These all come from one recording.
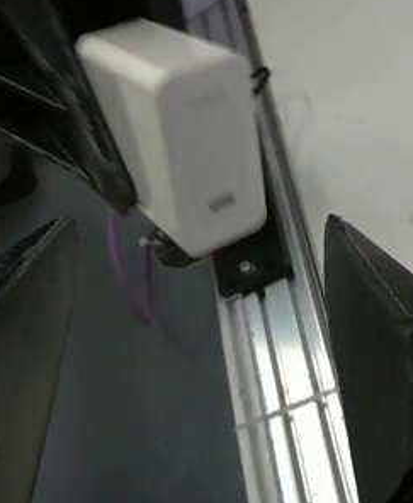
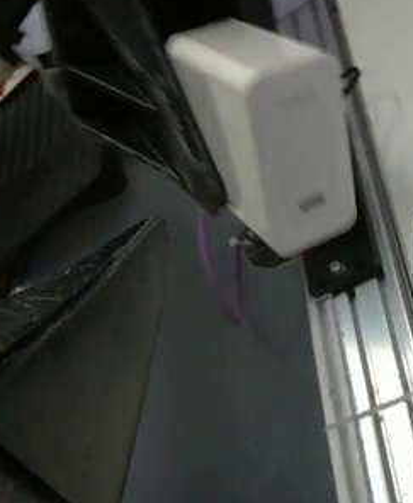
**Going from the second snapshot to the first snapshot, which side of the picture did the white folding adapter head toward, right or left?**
Left.

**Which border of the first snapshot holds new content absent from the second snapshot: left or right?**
Right.

